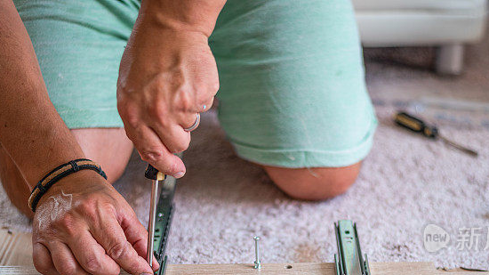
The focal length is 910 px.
Tell me the distance from the viewpoint to the point at (44,268). In cm, please.
83.5 centimeters.

From this vantage point, how far off is the screwdriver on carpet at (426,130) in cm?
125.5 centimeters.

What distance is the black braided bracelet at (59,176) from the camera at in cm?
87.3 centimeters.

Which is nearer to us in this shot, the screwdriver at (153,206) or the point at (212,224)?
The screwdriver at (153,206).

How far off is the screwdriver at (153,206) from the black braided bracelet at (59,176) in cm?
9.9 centimeters.

